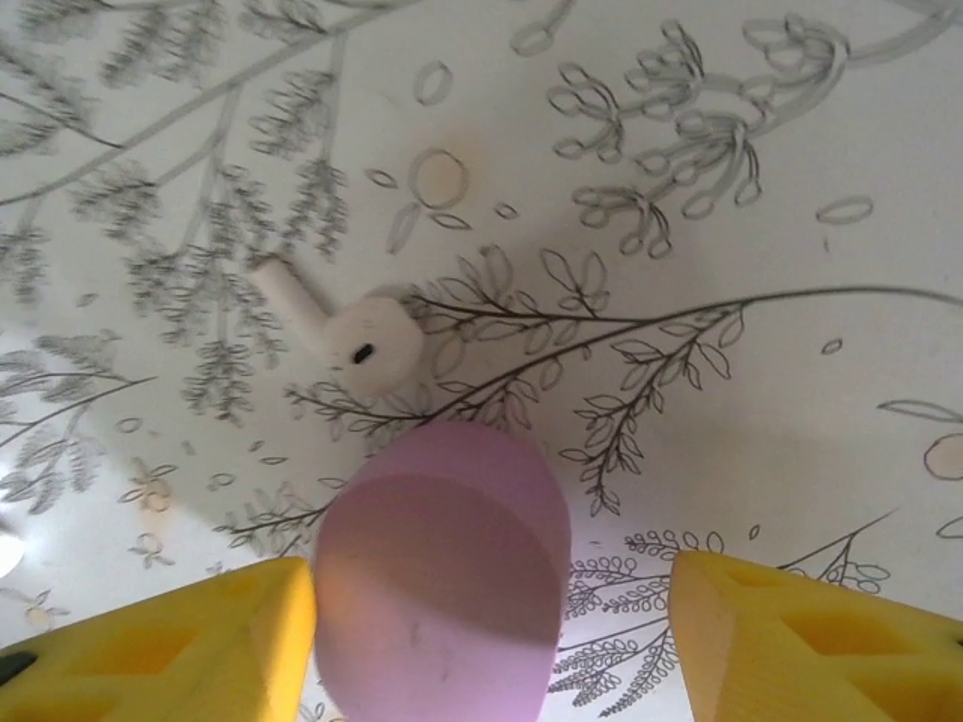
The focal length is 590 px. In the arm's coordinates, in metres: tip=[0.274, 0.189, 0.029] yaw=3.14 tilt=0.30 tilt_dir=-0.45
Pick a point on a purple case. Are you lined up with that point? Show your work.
Purple case: at (444, 579)
Going straight down, the gripper lands at: (493, 584)
Error right in the image ≈ -0.005 m
Error up in the image ≈ 0.006 m
Image right, in the arm's axes = (cos(yaw), sin(yaw)) = (cos(3.14), sin(3.14)) = (-1.000, 0.002)
Image up, in the arm's axes = (-sin(yaw), cos(yaw)) = (-0.002, -1.000)
Move = error right * image right + error up * image up = -0.005 * (-1.000, 0.002) + 0.006 * (-0.002, -1.000) = (0.005, -0.006) m
Goal = tip + move = (0.274, 0.189) + (0.005, -0.006) = (0.279, 0.183) m
Distance to move = sqrt(0.005^2 + (-0.006)^2) = 0.008 m
Lined up (within 0.02 m)? 0.008 < 0.02, so yes
